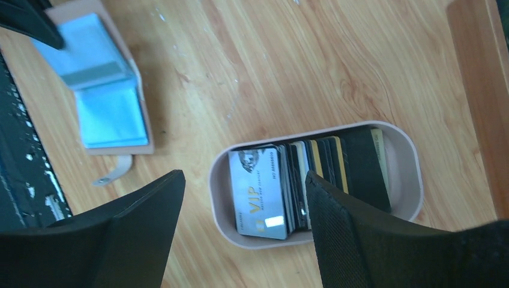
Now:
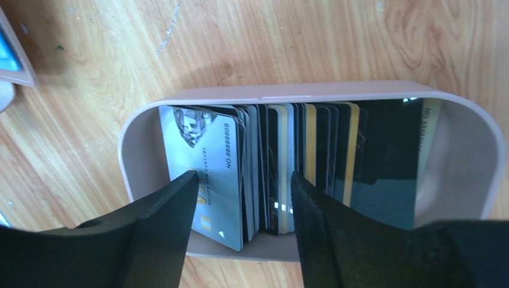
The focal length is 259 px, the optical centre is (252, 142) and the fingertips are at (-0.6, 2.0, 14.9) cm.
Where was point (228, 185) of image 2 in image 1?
[274, 191]
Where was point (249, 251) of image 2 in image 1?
[290, 240]
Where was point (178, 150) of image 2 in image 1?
[240, 178]
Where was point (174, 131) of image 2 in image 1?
[238, 165]
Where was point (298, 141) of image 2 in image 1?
[310, 162]
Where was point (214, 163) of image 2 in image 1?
[264, 179]
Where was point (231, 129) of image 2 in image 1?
[274, 154]
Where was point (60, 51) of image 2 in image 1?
[163, 134]
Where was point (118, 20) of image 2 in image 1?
[200, 113]
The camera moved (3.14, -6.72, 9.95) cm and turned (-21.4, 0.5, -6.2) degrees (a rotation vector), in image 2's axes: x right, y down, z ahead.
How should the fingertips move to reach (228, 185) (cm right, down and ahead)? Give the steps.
Match in image 1: (274, 191)
Lens distortion: small
Without the rotation = (274, 191) rotated by (21.4, -0.5, 6.2) degrees = (272, 95)
Disparity in y = 95 - 185 = -90 px
Pixels from centre = 95 - 142 = -47 px
Depth = (focal length * move down - pixels from centre * move ahead) / disparity = (259 * (-6.72) - (-47) * 9.95) / (-90) = (-1740.48 - (-467.65)) / (-90) = -1272.83 / (-90) = 14.1 cm
Right of the camera = (x - centre x) * depth / focal length = (228 - 252) * 14.1 / 259 = -1.3 cm
Down from the camera = (y - centre y) * depth / focal length = (185 - 142) * 14.1 / 259 = 2.3 cm
Offset = (right, down, depth) - fingertips = (-1.3, 2.3, 14.1) - (-0.6, 2.0, 14.9) = (-0.7, 0.3, -0.8) cm
If I closed now, would that point be between the fingertips? yes
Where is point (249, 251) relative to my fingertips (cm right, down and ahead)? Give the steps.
Match in image 1: (290, 240)
Lens distortion: small
Without the rotation = (290, 240) rotated by (21.4, -0.5, 6.2) degrees = (280, 142)
Disparity in y = 142 - 251 = -109 px
Pixels from centre = 142 - 142 = 0 px
Depth = (focal length * move down - pixels from centre * move ahead) / disparity = (259 * (-6.72) - 0 * 9.95) / (-109) = (-1740.48 - 0) / (-109) = -1740.48 / (-109) = 16.0 cm
Right of the camera = (x - centre x) * depth / focal length = (249 - 252) * 16.0 / 259 = -0.2 cm
Down from the camera = (y - centre y) * depth / focal length = (251 - 142) * 16.0 / 259 = 6.7 cm
Offset = (right, down, depth) - fingertips = (-0.2, 6.7, 16.0) - (-0.6, 2.0, 14.9) = (0.4, 4.7, 1.1) cm
If I closed now, would that point be between the fingertips? no
